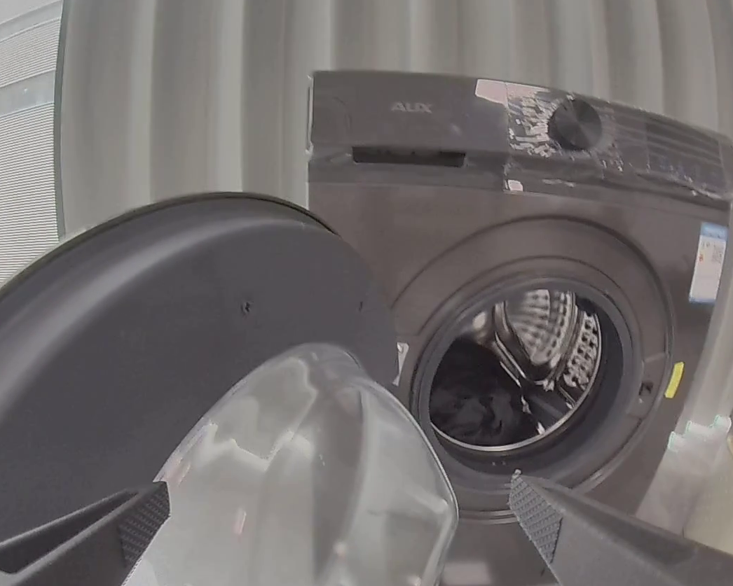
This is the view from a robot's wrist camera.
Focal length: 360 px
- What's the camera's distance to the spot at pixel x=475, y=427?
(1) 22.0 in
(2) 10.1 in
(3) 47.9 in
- 1
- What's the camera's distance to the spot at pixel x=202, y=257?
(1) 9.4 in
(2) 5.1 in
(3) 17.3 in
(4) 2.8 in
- 2
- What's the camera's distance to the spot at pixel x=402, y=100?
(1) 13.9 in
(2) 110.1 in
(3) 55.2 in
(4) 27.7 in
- 1
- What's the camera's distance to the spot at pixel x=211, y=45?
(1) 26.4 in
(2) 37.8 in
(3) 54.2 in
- 1
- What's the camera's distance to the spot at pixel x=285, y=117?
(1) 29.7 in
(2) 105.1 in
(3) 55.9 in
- 1
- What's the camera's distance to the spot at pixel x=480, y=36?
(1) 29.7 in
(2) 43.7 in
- 1
